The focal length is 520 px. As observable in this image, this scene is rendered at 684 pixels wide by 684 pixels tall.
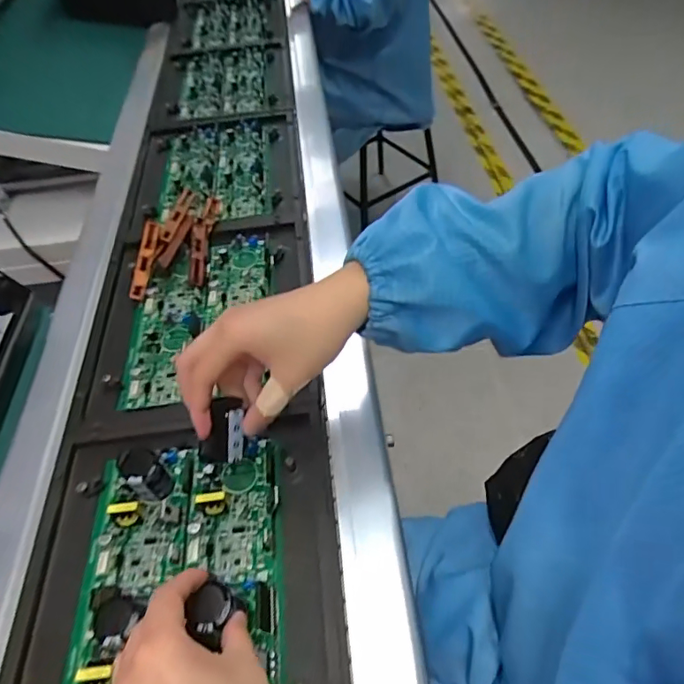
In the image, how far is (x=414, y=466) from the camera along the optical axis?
127.3 centimetres

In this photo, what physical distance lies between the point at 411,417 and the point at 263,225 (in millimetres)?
742

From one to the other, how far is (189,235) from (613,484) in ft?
1.62

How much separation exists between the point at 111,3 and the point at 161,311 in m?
1.04

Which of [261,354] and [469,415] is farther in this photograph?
[469,415]

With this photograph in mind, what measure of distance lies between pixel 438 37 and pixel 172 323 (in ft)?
8.46

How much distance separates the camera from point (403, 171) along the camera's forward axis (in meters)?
1.84

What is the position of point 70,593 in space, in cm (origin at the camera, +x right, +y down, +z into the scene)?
(-21.6, 20.0, 41.0)

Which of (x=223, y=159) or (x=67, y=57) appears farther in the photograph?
(x=67, y=57)

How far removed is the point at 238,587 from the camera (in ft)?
1.24

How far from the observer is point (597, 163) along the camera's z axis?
0.40 m

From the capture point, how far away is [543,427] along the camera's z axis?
1.22 meters

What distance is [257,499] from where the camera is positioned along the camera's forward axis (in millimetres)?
420

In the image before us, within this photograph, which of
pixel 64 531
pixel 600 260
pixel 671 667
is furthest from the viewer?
pixel 64 531

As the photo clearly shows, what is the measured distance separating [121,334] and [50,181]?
0.51 metres

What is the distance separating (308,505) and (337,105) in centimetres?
117.0

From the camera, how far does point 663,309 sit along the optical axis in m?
0.28

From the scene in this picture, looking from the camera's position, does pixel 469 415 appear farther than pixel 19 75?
Yes

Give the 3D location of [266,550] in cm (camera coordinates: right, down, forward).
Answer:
(-5.8, 15.9, 39.5)

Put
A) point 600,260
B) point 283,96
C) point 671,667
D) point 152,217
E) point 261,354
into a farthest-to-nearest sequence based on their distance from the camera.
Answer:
point 283,96 > point 152,217 > point 600,260 > point 261,354 > point 671,667

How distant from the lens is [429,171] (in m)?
1.68

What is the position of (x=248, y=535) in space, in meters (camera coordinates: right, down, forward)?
(-0.073, 0.151, 0.403)

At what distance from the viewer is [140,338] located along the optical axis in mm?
532
